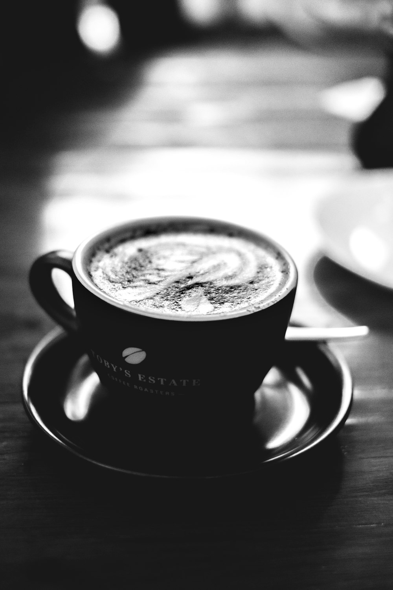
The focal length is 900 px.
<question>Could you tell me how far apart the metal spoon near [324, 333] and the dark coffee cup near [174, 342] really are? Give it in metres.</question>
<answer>0.092</answer>
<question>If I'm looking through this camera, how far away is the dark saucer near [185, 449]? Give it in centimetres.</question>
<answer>39.1</answer>
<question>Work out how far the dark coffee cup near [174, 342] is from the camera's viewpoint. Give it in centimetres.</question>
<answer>37.4</answer>
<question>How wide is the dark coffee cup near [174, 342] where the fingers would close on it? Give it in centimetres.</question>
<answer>9.3</answer>
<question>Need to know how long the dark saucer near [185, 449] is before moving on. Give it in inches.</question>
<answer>5.7</answer>
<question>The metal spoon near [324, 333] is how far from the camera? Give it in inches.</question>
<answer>17.0</answer>
